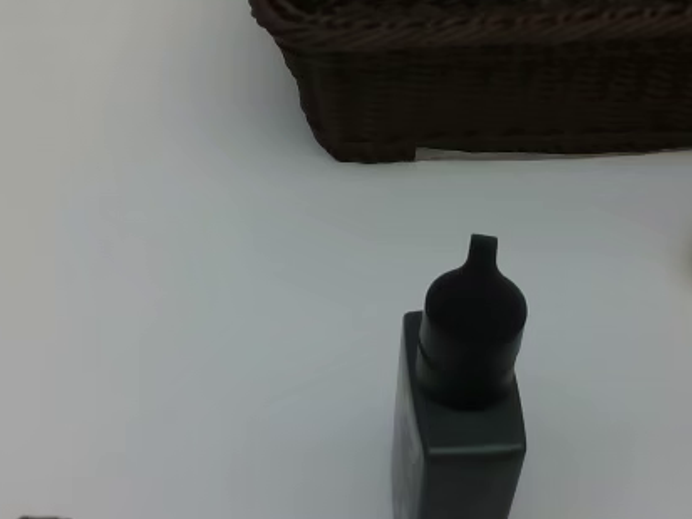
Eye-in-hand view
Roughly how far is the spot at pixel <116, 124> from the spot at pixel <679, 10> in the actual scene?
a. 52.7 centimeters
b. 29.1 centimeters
b
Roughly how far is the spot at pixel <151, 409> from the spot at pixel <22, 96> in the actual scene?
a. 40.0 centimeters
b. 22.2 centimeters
b
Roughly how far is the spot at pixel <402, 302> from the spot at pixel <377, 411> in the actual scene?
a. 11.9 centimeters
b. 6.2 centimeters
b
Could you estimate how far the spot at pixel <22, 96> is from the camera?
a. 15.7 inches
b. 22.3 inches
b
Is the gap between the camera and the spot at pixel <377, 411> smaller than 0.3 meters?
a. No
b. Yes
a
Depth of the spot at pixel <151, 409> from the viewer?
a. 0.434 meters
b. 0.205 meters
a
